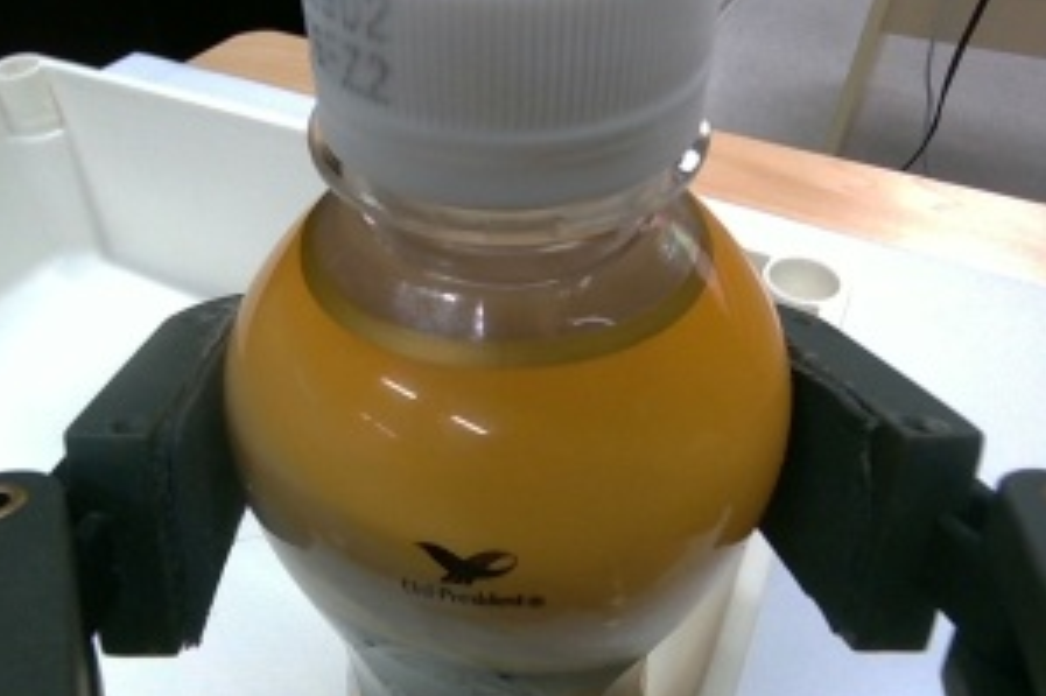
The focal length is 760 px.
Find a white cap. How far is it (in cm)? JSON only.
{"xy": [512, 19], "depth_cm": 5.3}
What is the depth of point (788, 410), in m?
0.081
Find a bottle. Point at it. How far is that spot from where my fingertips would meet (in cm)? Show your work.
Where the fingertips would meet: pixel (506, 368), depth ~ 11.2 cm
Bottle: pixel (505, 361), depth ~ 6.7 cm
Forward = object depth - fingertip depth = 6.7 - 11.2 = -4.5 cm
Right of the fingertips ~ -0.4 cm
Down from the fingertips ~ -0.3 cm
Total distance = sqrt(forward**2 + right**2 + down**2) = sqrt((-4.5)**2 + (-0.4)**2 + (-0.3)**2) = 4.5 cm
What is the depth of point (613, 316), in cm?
6.9
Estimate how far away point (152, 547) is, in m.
0.071
